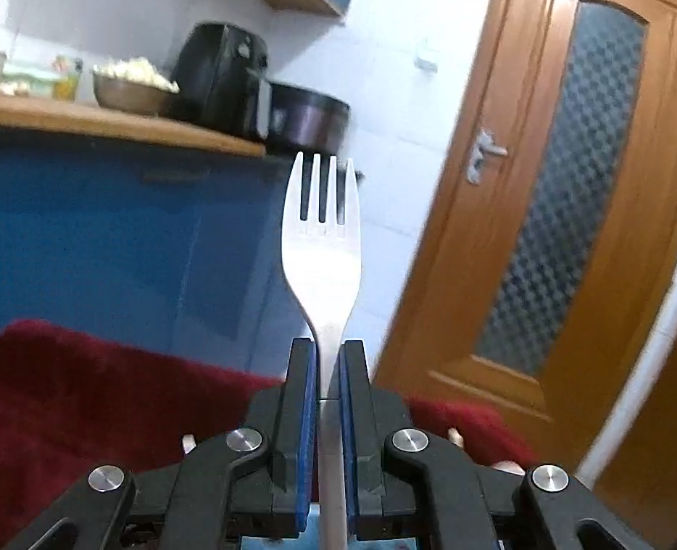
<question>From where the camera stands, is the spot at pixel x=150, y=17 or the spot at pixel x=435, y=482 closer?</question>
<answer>The spot at pixel x=435, y=482 is in front.</answer>
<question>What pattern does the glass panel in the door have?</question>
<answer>Checkered</answer>
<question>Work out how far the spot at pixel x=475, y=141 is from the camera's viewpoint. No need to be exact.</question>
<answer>The camera is 134 cm from the spot at pixel x=475, y=141.</answer>
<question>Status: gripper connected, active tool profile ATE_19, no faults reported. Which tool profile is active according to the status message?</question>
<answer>ATE_19</answer>
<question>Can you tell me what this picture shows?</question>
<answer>A black gripper holds a silver fork upright in a kitchen with blue cabinets, a dark red cloth and a wooden door in the background.</answer>
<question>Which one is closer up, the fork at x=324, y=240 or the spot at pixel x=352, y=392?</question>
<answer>It's the spot at pixel x=352, y=392.</answer>
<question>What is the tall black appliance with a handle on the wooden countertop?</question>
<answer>Probably an air fryer</answer>
